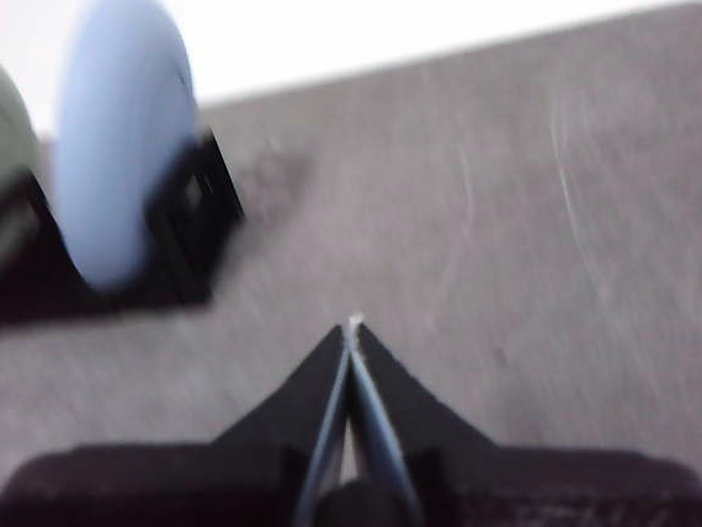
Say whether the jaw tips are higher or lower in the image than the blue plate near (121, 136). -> Lower
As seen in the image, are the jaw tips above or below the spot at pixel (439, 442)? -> Above
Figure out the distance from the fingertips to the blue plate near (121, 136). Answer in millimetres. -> Approximately 238 mm
